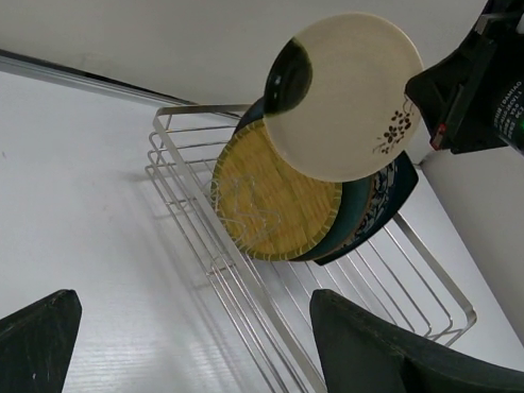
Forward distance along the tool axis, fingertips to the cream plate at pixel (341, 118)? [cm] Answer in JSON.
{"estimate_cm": 26.3}
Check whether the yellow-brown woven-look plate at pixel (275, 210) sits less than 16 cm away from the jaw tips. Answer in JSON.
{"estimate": false}
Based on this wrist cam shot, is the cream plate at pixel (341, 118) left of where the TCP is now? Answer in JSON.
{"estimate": false}
